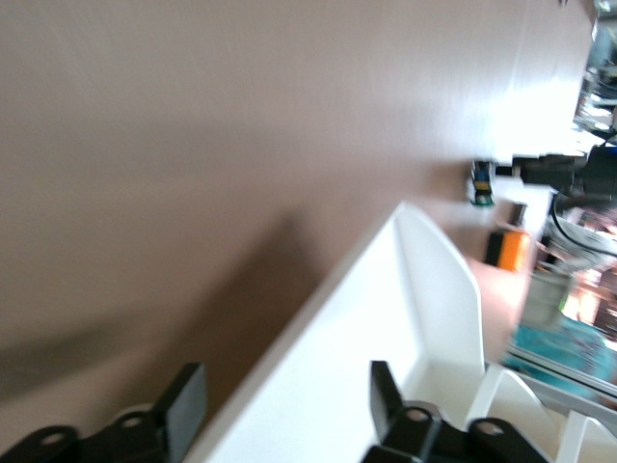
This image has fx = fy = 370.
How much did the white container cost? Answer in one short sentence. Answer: I can't tell its price from the photo.
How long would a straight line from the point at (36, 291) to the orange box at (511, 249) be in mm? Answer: 816
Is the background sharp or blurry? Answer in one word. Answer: Blurry
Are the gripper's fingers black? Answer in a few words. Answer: Yes, they are black.
